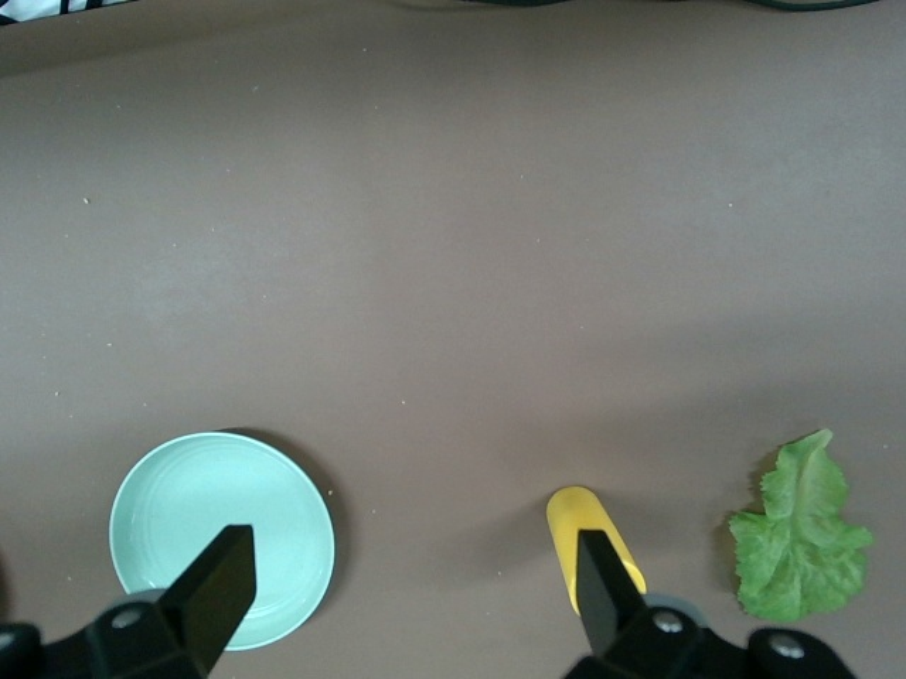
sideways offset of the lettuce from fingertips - Right by 0.305m.
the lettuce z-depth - 0.460m.
